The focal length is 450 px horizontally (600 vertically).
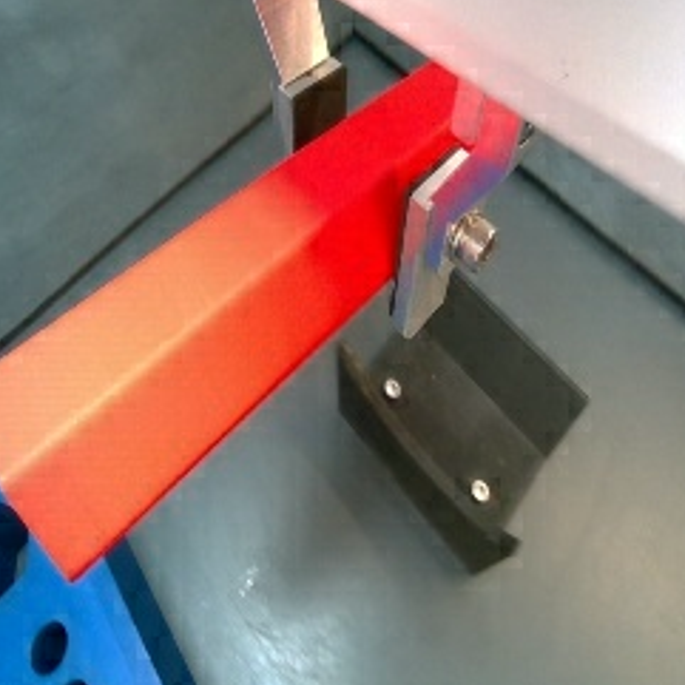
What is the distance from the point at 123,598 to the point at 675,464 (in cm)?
34.9

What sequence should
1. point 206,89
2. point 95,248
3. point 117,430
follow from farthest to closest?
point 206,89 → point 95,248 → point 117,430

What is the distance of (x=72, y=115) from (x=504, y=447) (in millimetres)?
368

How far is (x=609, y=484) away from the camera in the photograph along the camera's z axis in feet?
0.975

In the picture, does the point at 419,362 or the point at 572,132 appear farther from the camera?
the point at 419,362

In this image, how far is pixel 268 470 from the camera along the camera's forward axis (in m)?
0.303

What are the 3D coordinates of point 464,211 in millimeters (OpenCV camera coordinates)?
(33, -26, 120)

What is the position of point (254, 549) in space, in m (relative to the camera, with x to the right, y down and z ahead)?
(-0.057, 0.101, 0.286)

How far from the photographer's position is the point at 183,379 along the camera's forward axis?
9.7cm

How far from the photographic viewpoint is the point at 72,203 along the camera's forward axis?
0.344 m

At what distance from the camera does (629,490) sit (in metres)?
0.296

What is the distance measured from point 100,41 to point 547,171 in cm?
36.5

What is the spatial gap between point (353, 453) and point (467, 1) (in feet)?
0.844

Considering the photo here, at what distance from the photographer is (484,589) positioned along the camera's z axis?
276 mm

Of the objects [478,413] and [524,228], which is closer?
[478,413]

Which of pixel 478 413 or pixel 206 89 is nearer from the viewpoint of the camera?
pixel 478 413

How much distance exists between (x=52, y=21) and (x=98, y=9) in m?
0.032

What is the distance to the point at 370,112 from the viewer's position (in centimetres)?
13.8

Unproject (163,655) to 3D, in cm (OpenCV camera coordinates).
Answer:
(-9.8, 12.8, 23.8)

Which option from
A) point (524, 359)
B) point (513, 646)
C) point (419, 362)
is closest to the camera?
point (513, 646)

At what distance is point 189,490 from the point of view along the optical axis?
299 mm

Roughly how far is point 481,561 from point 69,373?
22.7 cm

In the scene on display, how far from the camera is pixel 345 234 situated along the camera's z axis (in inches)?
4.65
